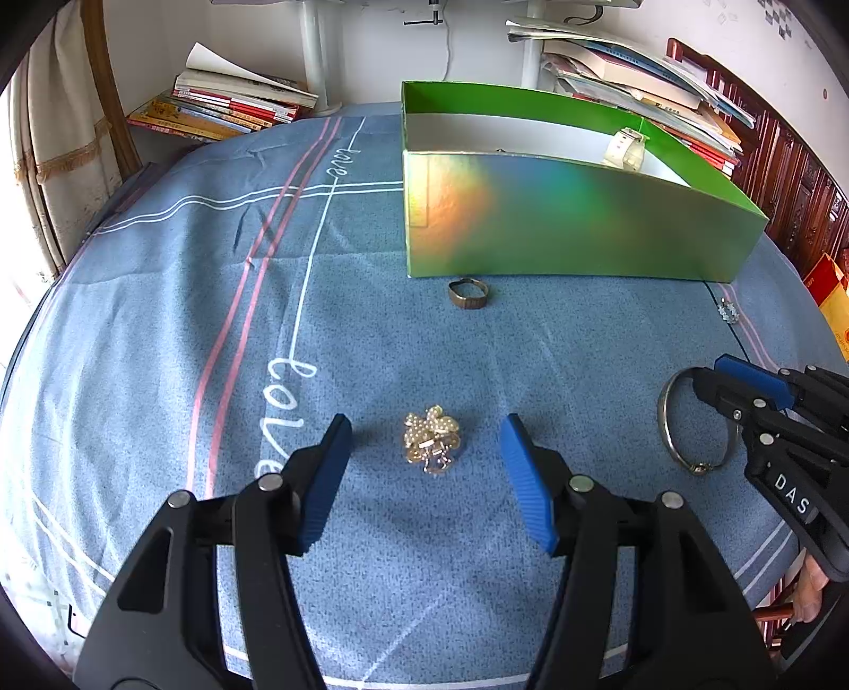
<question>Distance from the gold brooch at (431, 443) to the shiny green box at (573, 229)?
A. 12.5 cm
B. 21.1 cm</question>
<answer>A</answer>
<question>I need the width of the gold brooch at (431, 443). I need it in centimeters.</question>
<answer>2.2 cm</answer>
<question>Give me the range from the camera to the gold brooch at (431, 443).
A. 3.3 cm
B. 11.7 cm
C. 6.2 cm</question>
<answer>B</answer>
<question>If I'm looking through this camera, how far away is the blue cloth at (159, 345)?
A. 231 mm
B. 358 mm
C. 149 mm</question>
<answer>C</answer>
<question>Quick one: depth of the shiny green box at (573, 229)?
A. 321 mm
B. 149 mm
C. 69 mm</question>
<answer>B</answer>
